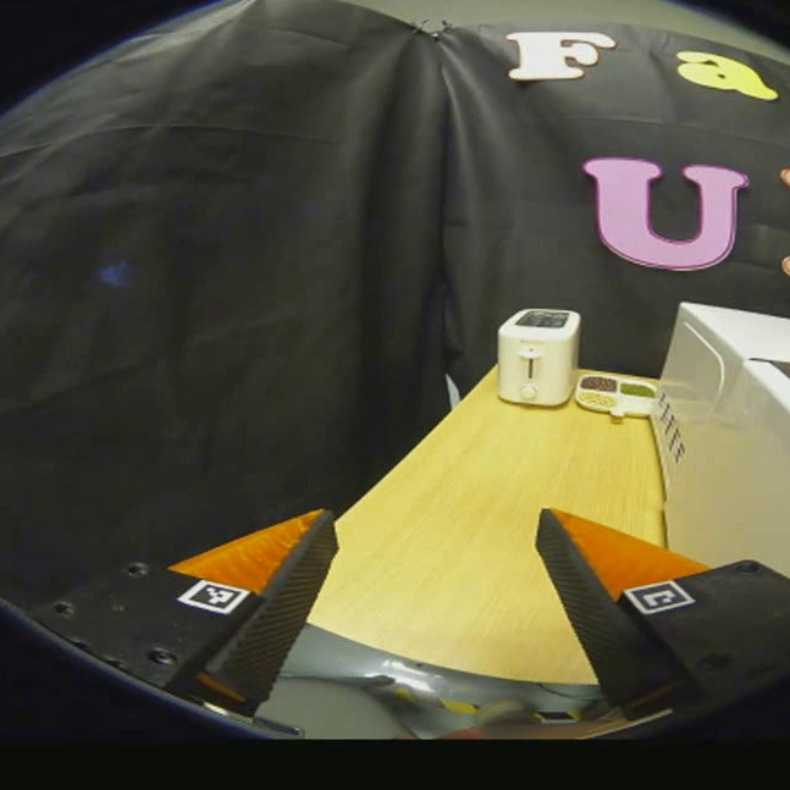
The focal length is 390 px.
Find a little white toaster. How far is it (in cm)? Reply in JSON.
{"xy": [536, 337], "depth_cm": 58.2}
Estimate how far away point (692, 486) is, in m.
0.311
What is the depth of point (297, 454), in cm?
55.8
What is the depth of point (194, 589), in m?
0.064
